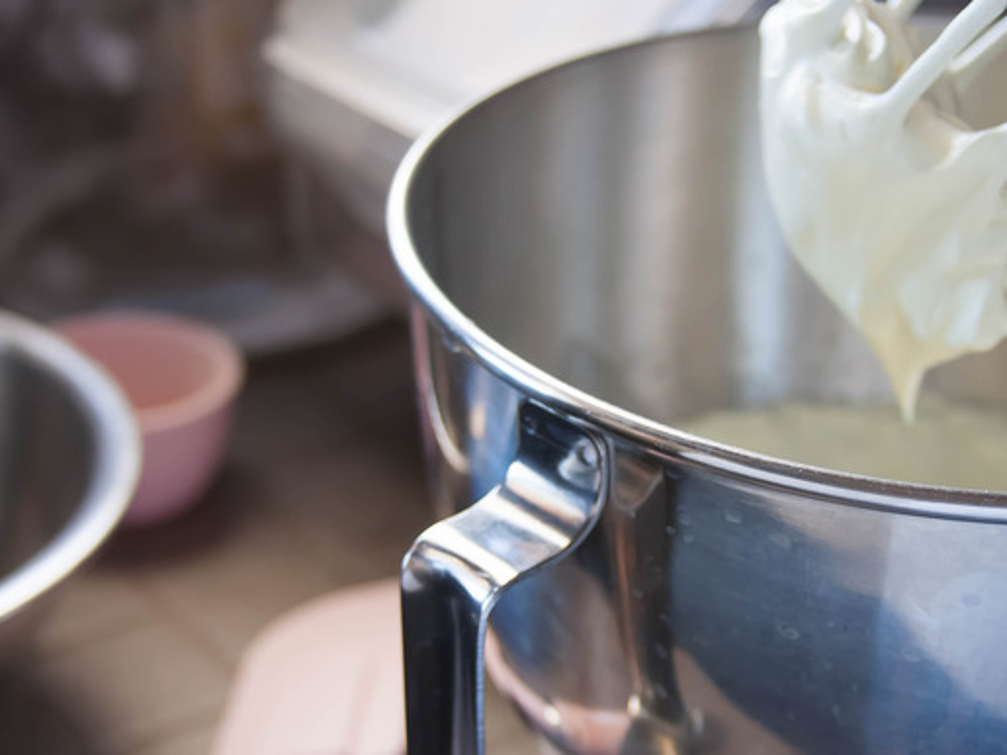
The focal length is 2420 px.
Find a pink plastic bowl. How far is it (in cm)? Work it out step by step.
Pixel: (167, 399)
Edge pixels: (141, 311), (194, 501)
Span in pixels = sqrt((194 - 141)**2 + (501 - 311)**2) = 197 px
True span ~ 10.0 cm
Depth = focal length * true span / span in pixels = 2420 * 10.0 / 197 = 122.8 cm
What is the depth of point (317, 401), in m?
1.295
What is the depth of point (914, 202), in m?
0.828
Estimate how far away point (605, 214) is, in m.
0.956
